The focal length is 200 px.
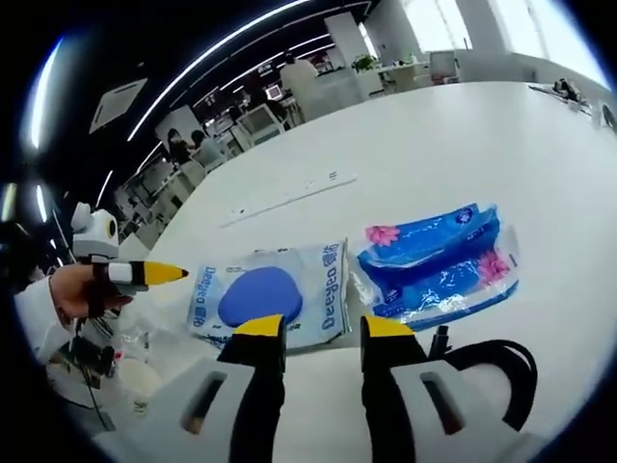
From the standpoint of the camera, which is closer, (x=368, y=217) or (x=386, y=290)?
(x=386, y=290)

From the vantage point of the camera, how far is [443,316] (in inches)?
4.77

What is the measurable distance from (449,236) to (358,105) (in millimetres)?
753

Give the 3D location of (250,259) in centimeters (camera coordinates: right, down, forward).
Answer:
(-8.9, 4.4, 25.1)

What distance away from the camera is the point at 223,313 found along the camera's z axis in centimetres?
20.6

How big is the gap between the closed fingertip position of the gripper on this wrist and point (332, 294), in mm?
36

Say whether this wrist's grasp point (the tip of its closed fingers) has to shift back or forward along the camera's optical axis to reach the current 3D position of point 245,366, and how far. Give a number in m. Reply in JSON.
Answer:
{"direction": "back", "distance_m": 0.072}

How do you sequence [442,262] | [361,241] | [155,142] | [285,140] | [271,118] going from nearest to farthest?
[442,262] < [361,241] < [285,140] < [271,118] < [155,142]

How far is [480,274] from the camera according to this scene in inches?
4.82

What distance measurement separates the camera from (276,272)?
0.217 m

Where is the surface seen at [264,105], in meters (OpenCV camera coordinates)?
(-0.636, -1.408, 2.030)

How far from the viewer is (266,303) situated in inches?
7.57

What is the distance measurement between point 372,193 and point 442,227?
114 mm

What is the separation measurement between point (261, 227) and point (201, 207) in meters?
0.384

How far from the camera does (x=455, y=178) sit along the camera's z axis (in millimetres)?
220

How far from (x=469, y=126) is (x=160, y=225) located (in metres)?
5.159

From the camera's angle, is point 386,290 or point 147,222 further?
point 147,222

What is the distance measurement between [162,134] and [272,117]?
425.3cm

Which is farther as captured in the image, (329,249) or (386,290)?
(329,249)

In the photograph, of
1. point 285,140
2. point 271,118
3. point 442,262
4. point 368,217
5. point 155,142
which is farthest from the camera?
point 155,142

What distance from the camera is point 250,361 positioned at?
0.197 feet

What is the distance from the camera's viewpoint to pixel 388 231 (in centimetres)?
20.3

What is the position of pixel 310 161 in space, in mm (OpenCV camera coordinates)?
(-18, -144, 441)

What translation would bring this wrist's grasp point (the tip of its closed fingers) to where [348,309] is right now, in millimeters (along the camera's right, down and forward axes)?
(15, 18, 40)

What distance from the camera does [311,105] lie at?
1.299 meters

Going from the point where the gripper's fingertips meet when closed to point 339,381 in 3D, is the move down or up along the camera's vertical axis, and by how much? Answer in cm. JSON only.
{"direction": "down", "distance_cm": 6.4}

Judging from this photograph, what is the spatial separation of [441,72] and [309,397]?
9.789ft
